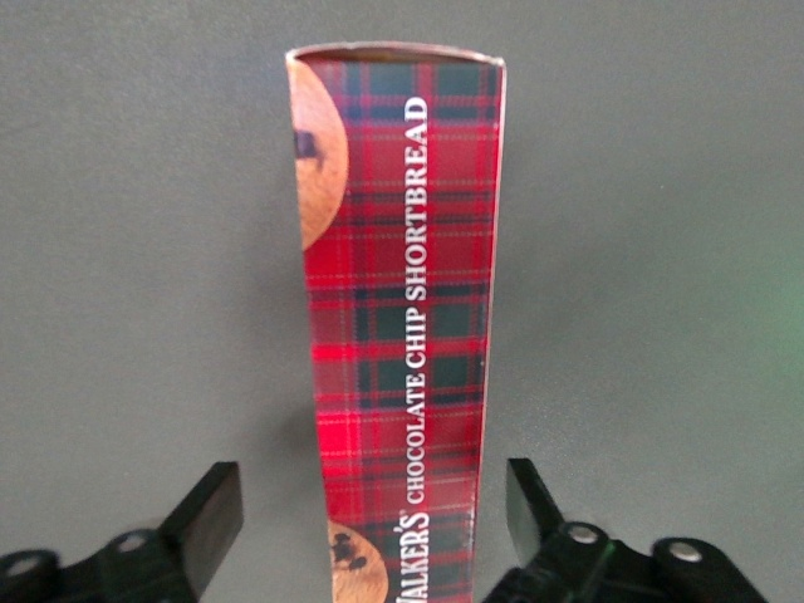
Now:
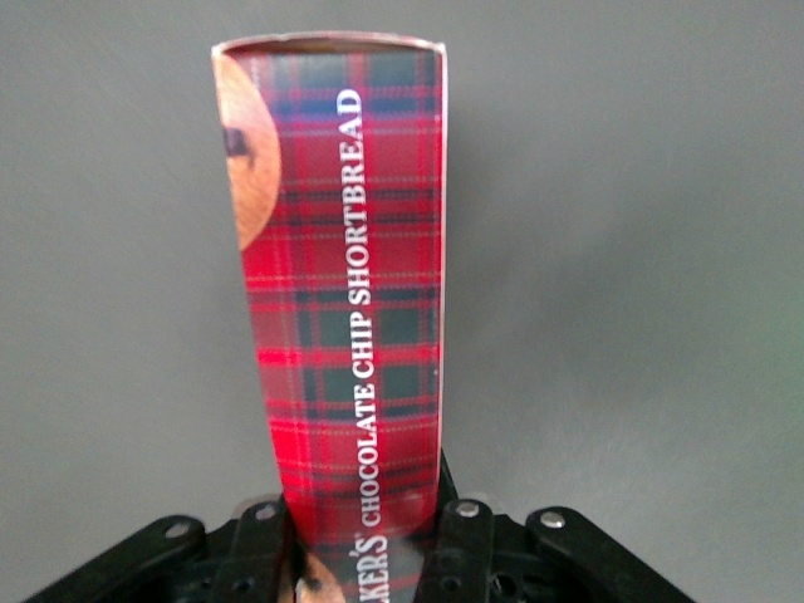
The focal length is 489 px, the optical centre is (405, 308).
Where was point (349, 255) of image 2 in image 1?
moved
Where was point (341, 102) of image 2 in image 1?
moved
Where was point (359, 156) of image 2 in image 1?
moved
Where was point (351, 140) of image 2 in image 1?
moved
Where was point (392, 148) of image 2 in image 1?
moved
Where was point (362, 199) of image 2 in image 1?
moved
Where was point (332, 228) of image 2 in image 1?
moved
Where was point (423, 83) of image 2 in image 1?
moved
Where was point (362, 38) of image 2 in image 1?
moved
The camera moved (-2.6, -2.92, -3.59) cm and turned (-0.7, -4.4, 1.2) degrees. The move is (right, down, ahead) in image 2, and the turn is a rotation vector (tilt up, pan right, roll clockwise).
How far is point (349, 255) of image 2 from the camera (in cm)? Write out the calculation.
Same point in image 1: it moved, so can't triangulate
Depth by eye ≈ 9.6 cm
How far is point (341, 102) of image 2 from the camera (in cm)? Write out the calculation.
Same point in image 1: it moved, so can't triangulate
Depth by eye ≈ 8.6 cm
